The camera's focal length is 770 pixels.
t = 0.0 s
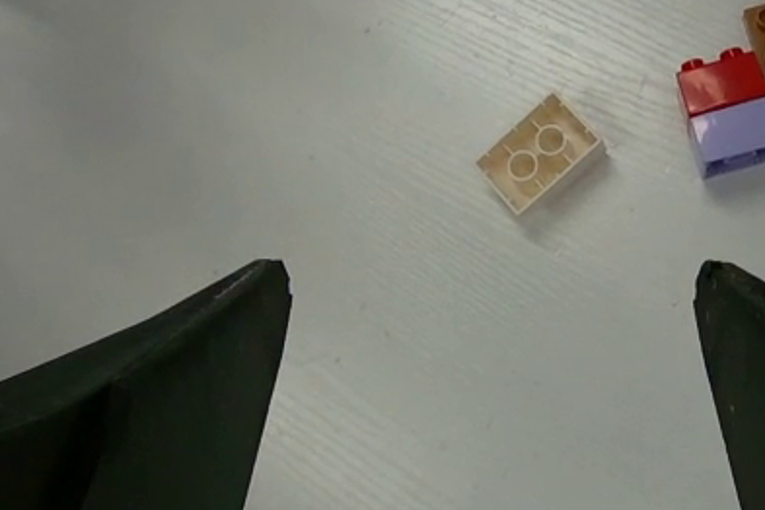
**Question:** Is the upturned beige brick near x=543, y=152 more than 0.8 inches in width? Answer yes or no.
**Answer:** Yes.

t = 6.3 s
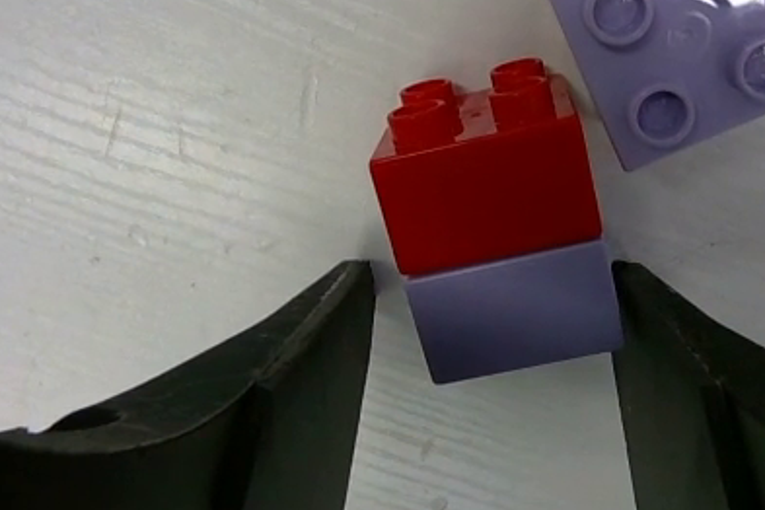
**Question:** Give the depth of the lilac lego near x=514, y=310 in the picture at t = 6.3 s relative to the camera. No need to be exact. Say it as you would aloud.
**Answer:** Five inches.

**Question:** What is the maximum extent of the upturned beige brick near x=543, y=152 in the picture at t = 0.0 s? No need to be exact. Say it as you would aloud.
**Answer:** Two inches.

